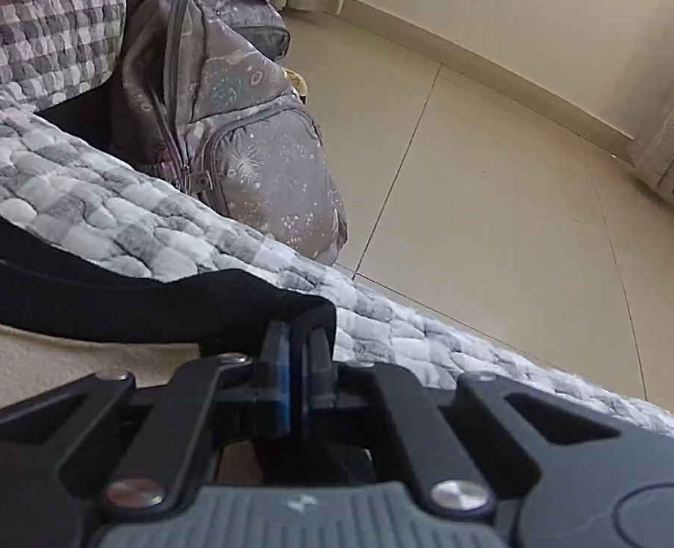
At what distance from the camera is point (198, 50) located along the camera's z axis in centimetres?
52.8

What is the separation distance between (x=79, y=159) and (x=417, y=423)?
205mm

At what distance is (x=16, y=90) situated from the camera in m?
0.356

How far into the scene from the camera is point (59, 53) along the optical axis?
1.334ft

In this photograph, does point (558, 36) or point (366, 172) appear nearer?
point (366, 172)

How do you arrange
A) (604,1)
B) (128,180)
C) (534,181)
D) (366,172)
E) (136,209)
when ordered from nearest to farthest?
(136,209)
(128,180)
(366,172)
(534,181)
(604,1)

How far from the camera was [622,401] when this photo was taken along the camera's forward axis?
9.05 inches

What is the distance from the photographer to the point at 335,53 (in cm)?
157.7

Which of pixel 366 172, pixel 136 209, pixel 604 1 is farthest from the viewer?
pixel 604 1

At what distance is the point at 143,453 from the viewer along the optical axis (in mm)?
66

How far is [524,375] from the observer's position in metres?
0.217

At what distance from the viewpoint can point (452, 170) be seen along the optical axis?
1291mm

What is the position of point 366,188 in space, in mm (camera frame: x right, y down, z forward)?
(60, -169, 1093)

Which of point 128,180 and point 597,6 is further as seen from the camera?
point 597,6

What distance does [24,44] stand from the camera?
367 millimetres

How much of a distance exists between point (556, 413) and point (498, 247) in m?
1.076

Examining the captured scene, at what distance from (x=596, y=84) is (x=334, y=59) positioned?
1.008m

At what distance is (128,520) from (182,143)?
1.758 ft

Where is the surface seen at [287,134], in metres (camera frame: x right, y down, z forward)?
(-0.061, -0.171, 0.664)

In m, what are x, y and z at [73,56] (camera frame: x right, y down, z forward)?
(-0.237, -0.192, 0.429)

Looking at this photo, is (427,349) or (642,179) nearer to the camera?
(427,349)

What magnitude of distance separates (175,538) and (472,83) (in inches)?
79.05

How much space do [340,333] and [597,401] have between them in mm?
122
